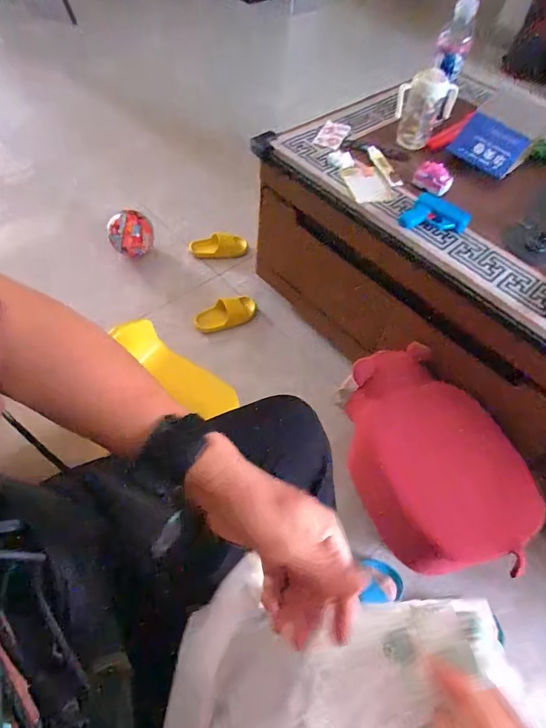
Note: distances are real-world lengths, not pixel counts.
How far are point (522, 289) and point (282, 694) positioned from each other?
2.171 feet

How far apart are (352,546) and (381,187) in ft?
2.355

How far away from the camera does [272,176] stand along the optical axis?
33.53 inches

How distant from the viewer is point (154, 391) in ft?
0.997

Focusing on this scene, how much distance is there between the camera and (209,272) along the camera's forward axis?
46.98 inches

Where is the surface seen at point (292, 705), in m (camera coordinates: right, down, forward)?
(0.016, 0.276, 0.337)

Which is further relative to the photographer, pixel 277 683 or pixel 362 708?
pixel 277 683

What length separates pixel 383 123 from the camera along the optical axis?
37.18 inches

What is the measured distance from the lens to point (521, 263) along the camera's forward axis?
2.391 feet

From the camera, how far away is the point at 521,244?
2.500 ft

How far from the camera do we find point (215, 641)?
14.70 inches

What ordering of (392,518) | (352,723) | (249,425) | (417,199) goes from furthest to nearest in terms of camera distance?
(392,518) → (417,199) → (249,425) → (352,723)

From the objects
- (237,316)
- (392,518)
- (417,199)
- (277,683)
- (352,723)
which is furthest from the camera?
(237,316)

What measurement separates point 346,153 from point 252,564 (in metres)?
0.767

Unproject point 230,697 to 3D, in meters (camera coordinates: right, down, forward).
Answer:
(-0.035, 0.275, 0.342)

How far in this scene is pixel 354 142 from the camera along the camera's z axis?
931 mm

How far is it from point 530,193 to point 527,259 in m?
0.169

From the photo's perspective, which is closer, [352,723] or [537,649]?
[352,723]

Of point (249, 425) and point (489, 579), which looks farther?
point (489, 579)

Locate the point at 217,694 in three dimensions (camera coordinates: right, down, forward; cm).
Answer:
(-4.6, 27.3, 34.4)

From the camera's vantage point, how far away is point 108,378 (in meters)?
0.300

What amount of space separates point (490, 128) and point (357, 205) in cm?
32.7

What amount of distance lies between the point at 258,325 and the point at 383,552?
62.8cm
